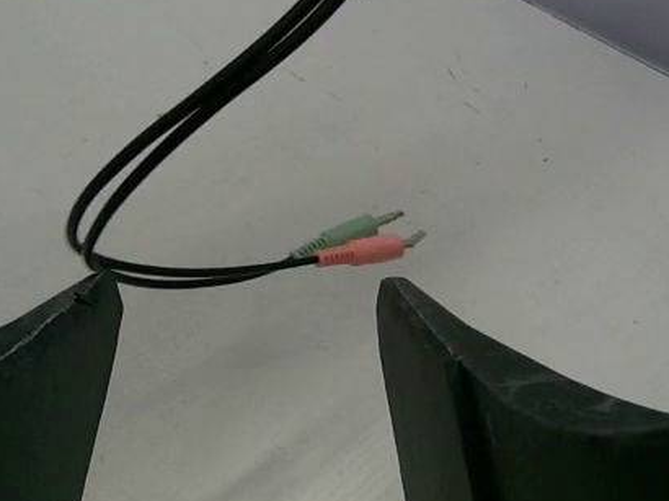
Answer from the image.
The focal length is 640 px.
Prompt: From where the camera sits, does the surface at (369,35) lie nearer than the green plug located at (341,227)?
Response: no

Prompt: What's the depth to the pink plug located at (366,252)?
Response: 375 millimeters

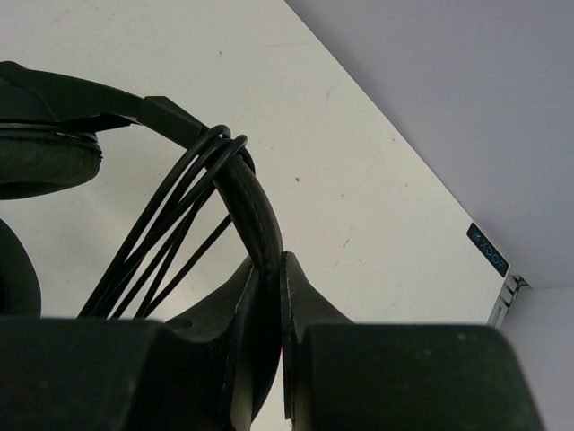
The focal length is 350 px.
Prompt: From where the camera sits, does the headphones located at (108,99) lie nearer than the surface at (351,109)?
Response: yes

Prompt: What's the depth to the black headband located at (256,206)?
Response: 121 millimeters

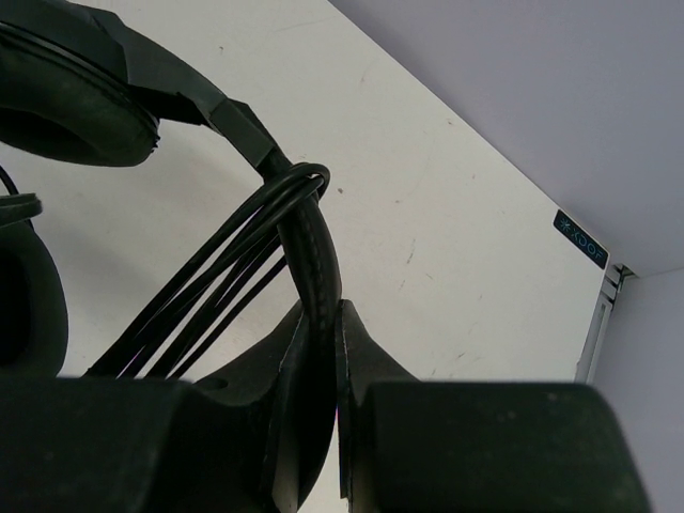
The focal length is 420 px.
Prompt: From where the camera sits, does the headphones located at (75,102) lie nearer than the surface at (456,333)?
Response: yes

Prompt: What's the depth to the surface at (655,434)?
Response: 480 millimeters

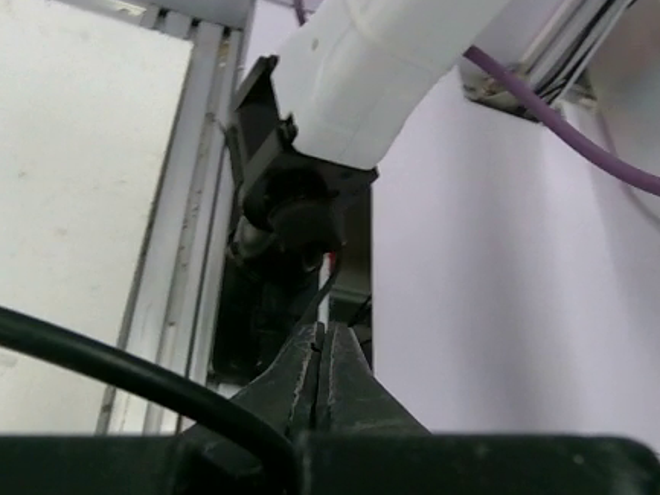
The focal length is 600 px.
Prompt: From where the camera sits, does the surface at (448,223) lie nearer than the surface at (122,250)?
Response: no

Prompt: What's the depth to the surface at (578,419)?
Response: 463 millimeters

